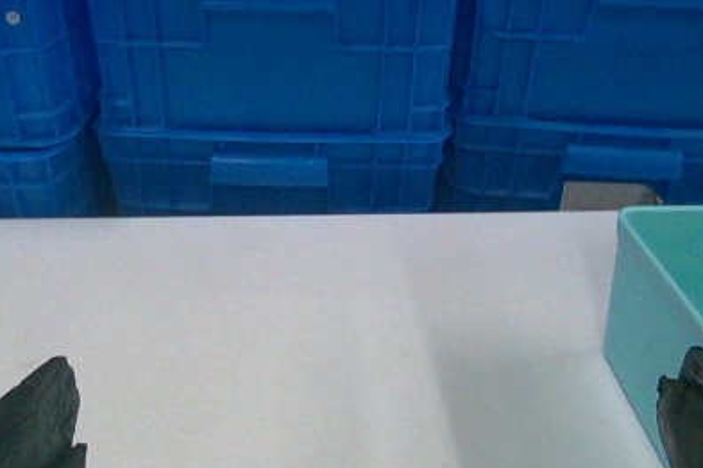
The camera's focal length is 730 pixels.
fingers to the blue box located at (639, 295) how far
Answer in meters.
0.345

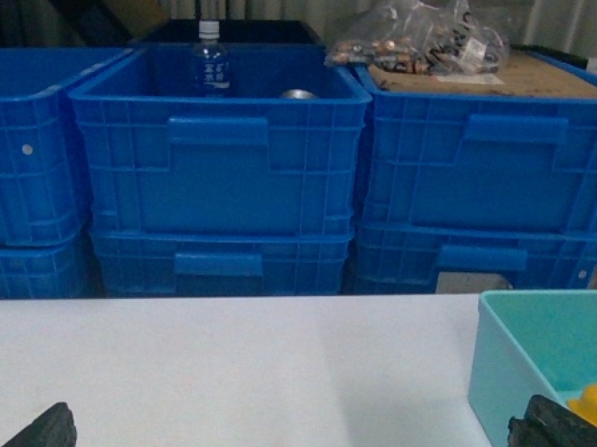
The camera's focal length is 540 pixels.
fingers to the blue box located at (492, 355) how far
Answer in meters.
0.351

